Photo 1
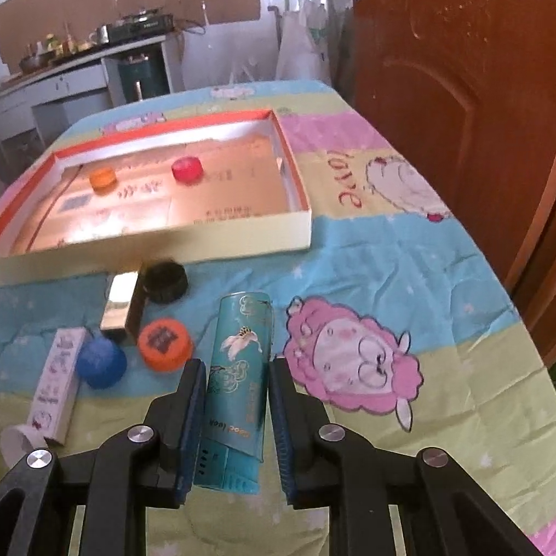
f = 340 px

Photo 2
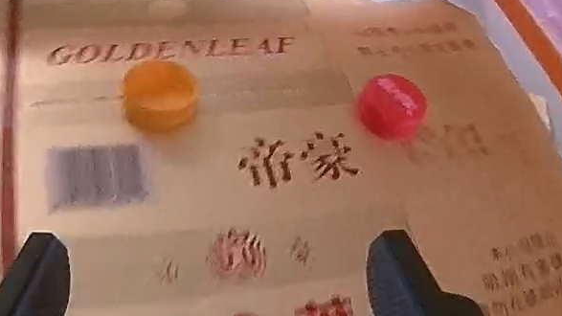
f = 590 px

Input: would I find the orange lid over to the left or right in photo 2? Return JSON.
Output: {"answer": "left"}
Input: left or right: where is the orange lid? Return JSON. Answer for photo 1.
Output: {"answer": "left"}
